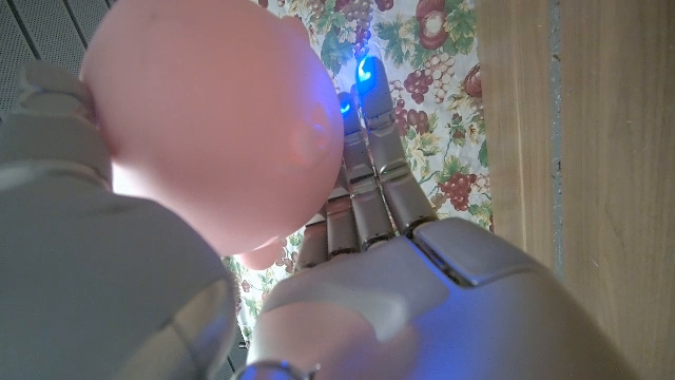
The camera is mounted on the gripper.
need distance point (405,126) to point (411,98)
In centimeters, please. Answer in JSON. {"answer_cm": 5.6}
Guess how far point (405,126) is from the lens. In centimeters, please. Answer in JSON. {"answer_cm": 55.4}
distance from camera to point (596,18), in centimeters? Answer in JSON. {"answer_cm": 19.8}
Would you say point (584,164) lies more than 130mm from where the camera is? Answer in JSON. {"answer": true}
